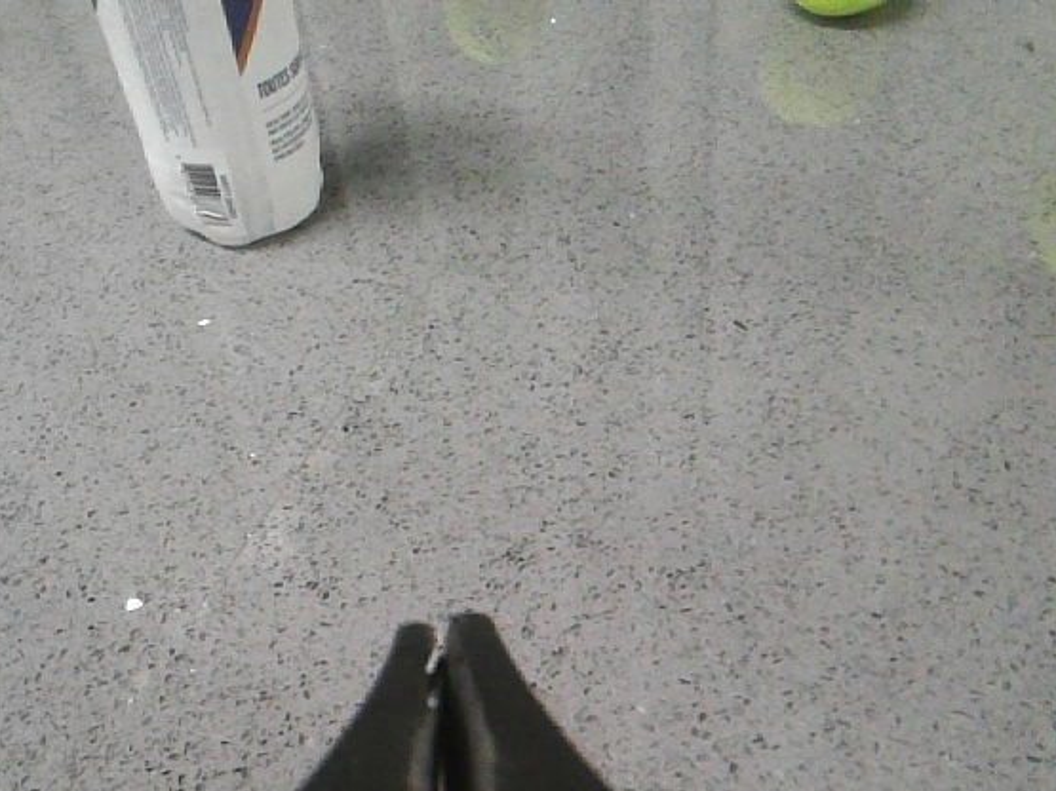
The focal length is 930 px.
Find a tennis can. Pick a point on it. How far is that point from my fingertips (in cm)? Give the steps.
Where the fingertips would meet: pixel (466, 691), depth ≈ 11.7 cm
Tennis can: pixel (221, 115), depth ≈ 36.3 cm
Ahead = object depth - fingertip depth = 36.3 - 11.7 = 24.6 cm
Right of the fingertips ≈ -8.8 cm
Down from the fingertips ≈ -15.5 cm
Distance = √(ahead² + right² + down²) = √(24.6² + (-8.8)² + (-15.5)²) = 30.4 cm
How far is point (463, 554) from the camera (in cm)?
29.2
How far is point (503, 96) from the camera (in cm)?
48.2
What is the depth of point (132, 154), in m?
0.474
